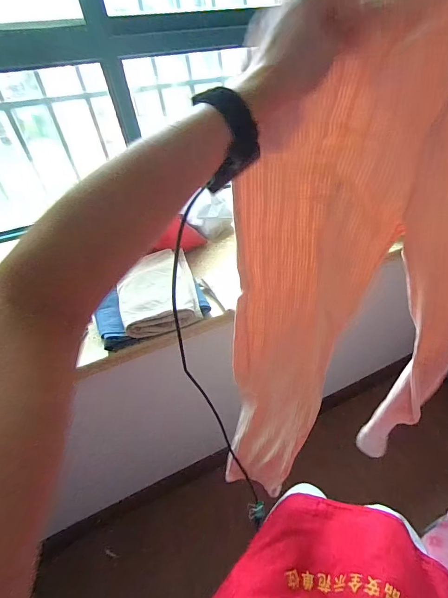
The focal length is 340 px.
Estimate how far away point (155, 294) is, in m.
0.800
